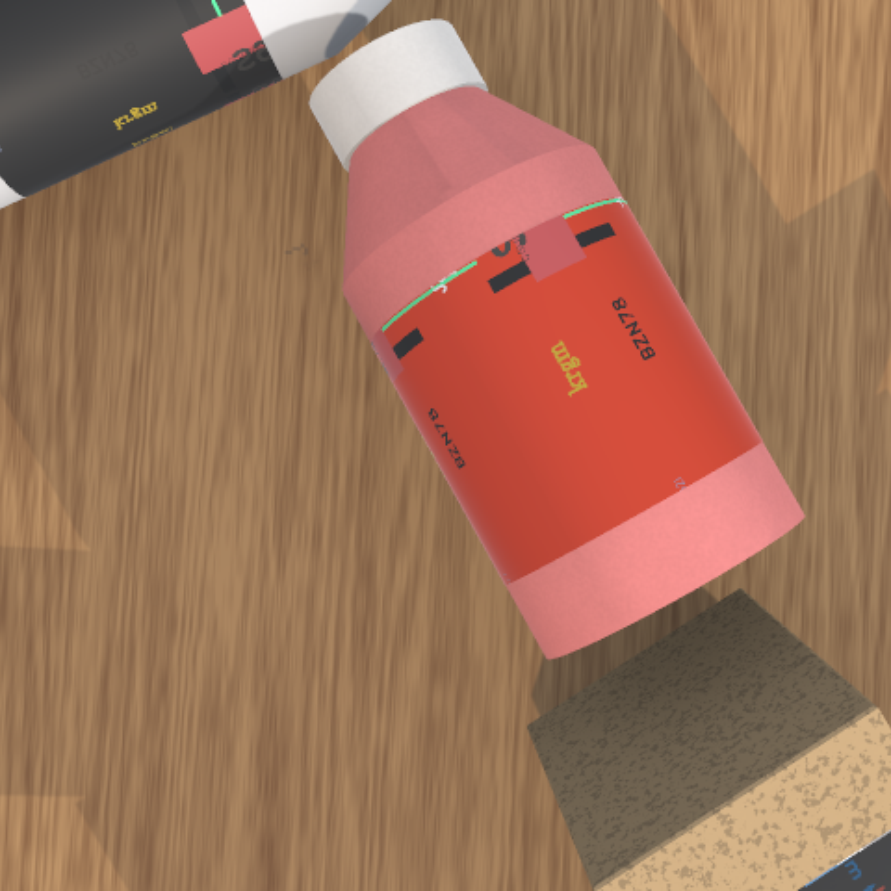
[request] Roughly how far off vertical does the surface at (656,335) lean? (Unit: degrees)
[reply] 51
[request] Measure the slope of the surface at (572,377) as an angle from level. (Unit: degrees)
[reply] 0
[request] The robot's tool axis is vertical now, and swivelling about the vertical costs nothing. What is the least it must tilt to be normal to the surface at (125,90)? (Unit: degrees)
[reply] 53
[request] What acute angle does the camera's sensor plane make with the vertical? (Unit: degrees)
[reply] 85
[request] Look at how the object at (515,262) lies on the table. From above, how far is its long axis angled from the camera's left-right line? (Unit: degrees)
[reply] 61
